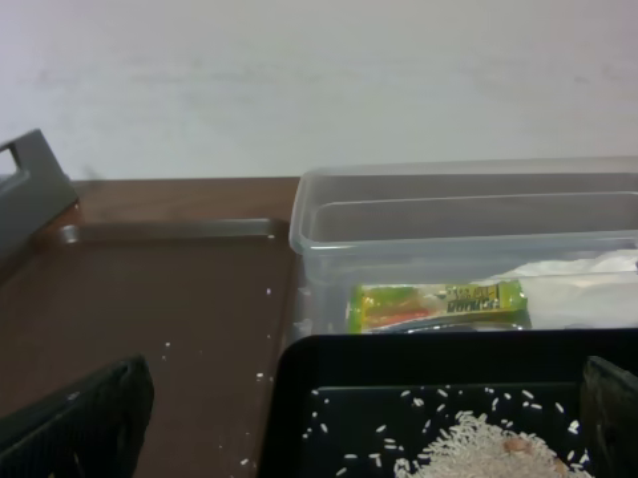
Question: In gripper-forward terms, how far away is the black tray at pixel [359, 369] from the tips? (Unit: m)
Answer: ~0.156 meters

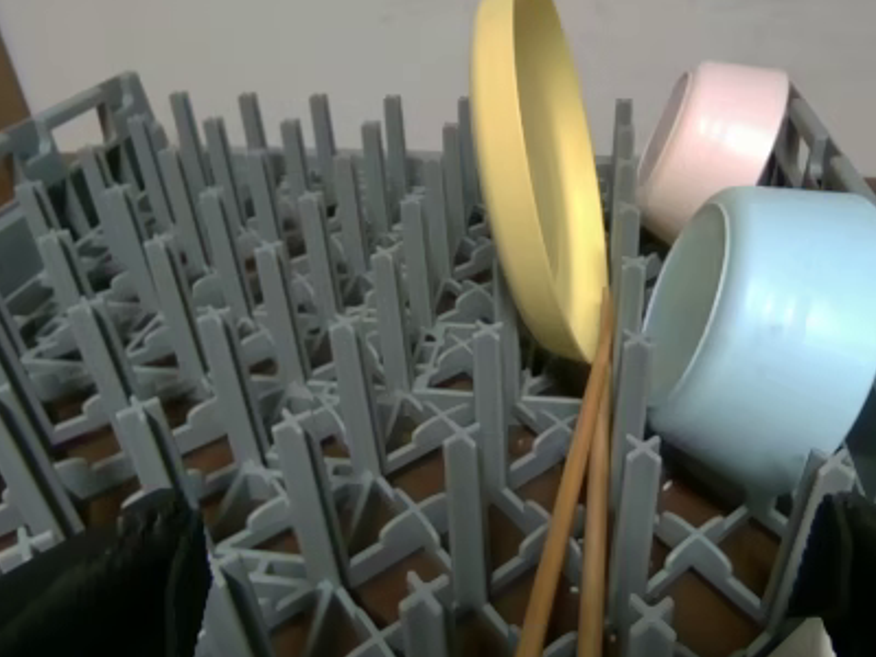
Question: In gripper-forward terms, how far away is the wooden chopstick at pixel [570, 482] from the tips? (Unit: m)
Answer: ~0.132 meters

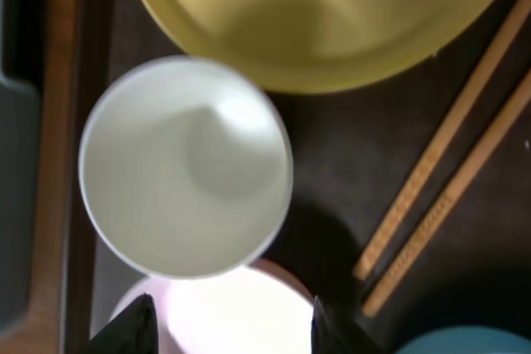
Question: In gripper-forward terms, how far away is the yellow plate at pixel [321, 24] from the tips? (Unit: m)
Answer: ~0.141 meters

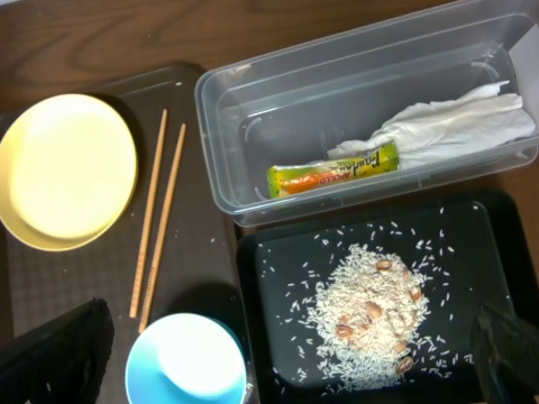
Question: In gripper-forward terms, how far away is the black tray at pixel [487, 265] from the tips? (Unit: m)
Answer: ~0.232 meters

